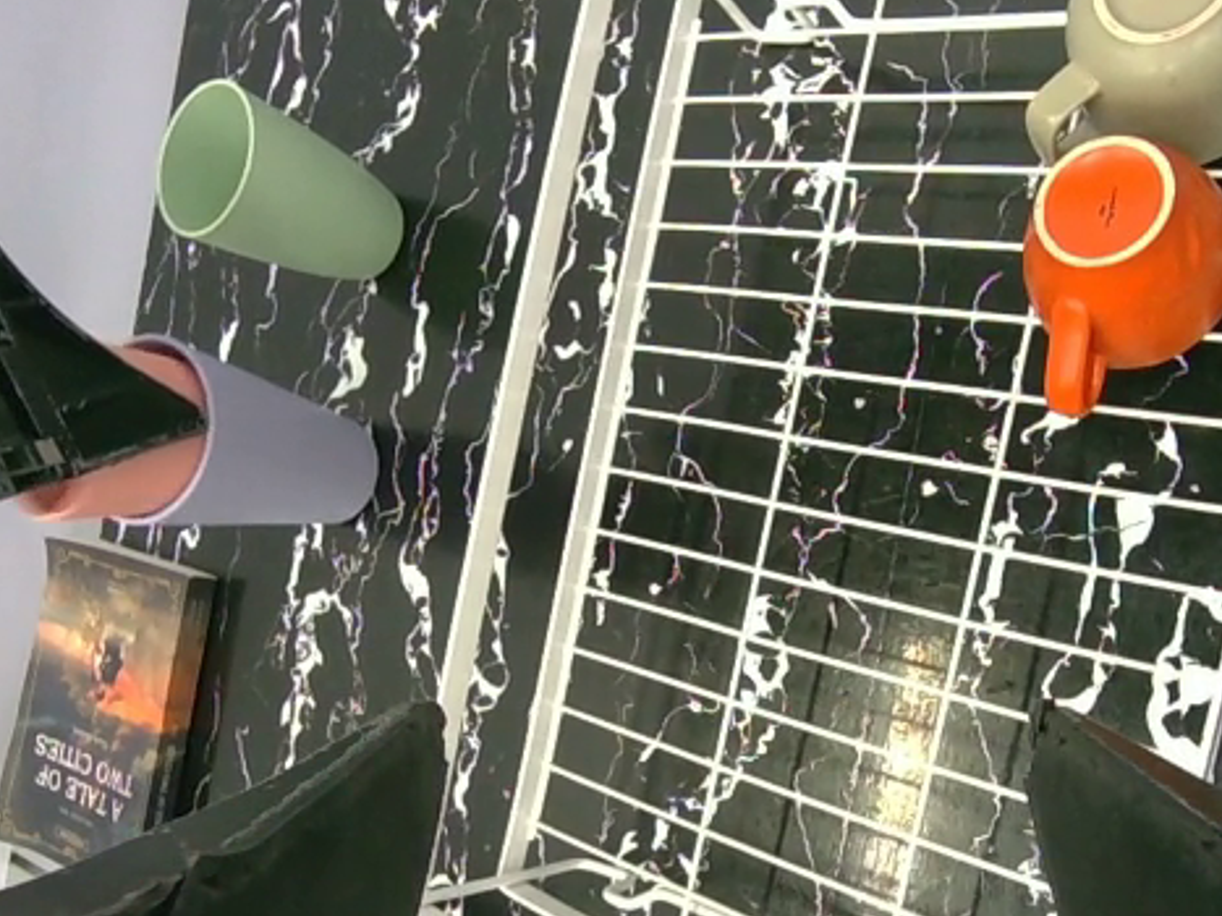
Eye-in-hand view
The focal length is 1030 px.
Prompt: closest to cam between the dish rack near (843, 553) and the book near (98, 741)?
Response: The dish rack

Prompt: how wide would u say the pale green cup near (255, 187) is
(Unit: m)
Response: 0.071 metres

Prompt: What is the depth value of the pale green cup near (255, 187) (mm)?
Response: 484 millimetres

